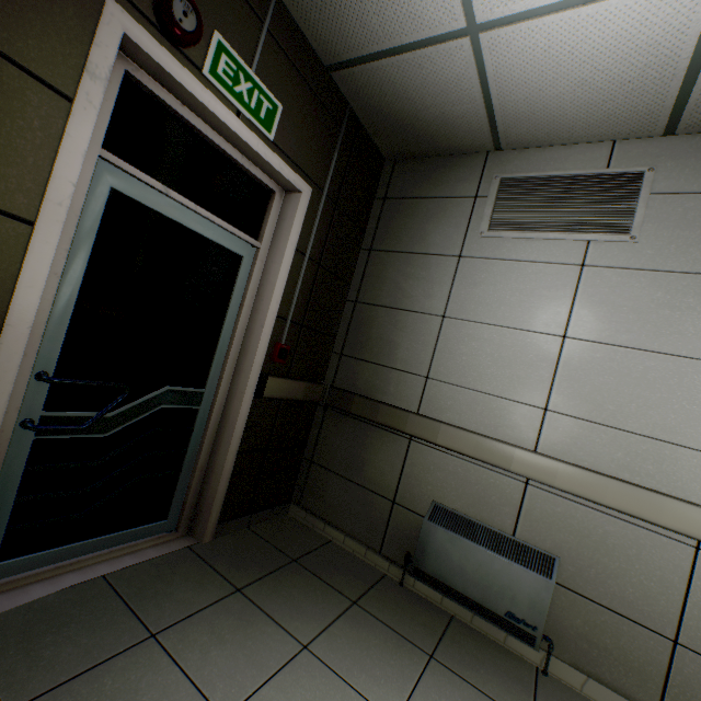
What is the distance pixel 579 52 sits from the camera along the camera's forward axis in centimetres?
182

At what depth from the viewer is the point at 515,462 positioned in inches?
88.8

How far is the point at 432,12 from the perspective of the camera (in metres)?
1.83

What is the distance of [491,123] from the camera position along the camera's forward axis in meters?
2.46

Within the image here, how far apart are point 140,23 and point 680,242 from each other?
2.99 metres

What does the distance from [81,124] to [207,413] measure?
1.64 metres

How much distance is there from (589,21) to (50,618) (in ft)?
12.1

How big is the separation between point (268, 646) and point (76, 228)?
6.97ft

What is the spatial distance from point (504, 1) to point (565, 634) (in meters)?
3.38

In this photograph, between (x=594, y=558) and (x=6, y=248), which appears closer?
(x=6, y=248)

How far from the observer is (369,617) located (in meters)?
2.07

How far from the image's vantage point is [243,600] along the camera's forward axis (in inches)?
76.0

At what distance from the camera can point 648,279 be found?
6.92ft

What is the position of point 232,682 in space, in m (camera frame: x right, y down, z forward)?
(-0.49, 1.39, 1.46)

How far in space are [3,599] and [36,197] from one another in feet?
5.68

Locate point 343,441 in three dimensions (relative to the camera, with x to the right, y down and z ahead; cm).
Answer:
(-6, 77, 296)

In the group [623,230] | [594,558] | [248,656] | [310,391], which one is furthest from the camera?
[310,391]

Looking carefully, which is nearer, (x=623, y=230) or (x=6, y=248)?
(x=6, y=248)

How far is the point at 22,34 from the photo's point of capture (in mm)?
1212

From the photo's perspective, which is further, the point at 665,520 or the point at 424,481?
the point at 424,481

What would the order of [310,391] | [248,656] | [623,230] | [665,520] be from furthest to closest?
[310,391], [623,230], [665,520], [248,656]

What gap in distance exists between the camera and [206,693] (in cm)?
139

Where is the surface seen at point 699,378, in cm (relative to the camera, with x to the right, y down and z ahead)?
(191, 15, 192)
